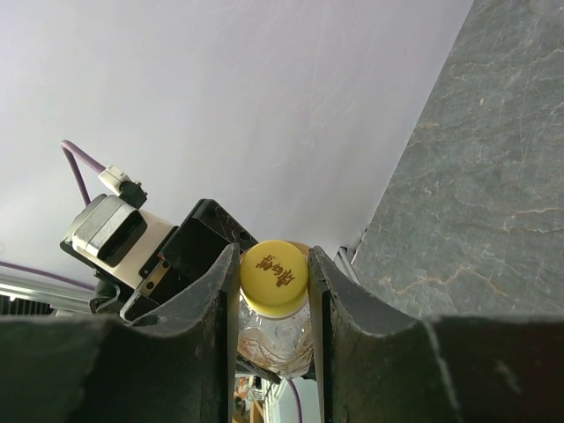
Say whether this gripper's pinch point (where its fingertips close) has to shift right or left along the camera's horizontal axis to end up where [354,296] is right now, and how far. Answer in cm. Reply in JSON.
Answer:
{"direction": "right", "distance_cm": 2.1}

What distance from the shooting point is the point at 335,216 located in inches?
31.10

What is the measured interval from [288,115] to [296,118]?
1.8 centimetres

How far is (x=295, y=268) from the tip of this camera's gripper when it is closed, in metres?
0.035

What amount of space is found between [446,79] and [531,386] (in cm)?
66.0

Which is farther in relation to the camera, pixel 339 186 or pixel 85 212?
pixel 339 186

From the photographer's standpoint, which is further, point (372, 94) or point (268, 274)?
point (372, 94)

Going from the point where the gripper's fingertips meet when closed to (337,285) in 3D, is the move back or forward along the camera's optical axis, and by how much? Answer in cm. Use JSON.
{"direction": "back", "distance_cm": 5.2}

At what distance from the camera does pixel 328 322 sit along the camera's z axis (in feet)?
0.237

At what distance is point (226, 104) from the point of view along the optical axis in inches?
26.26

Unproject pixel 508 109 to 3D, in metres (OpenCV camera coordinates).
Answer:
(0.290, -0.131, 0.436)

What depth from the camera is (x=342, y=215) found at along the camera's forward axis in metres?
0.791

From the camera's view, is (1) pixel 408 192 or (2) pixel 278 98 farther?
(2) pixel 278 98

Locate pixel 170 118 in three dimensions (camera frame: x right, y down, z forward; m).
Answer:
(-0.213, -0.182, 0.666)

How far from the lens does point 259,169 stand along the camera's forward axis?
0.727 m

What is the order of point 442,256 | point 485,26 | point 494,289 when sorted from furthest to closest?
point 485,26
point 442,256
point 494,289

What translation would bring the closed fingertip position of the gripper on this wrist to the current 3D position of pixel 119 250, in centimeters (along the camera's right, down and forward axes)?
(-11.7, 1.0, 10.4)

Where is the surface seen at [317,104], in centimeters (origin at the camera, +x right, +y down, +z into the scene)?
(7.4, -21.5, 68.5)

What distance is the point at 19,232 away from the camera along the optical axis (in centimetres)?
72.7

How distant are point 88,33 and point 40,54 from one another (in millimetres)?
94

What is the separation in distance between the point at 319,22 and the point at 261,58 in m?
0.124

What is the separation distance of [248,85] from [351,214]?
35.8cm

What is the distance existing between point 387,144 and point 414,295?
0.347 metres

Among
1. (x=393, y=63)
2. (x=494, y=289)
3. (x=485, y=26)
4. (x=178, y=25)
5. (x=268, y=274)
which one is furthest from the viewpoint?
(x=393, y=63)

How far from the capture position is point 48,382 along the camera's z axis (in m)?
0.031

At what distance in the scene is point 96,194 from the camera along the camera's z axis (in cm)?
70.8

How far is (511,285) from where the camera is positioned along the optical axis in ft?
1.204
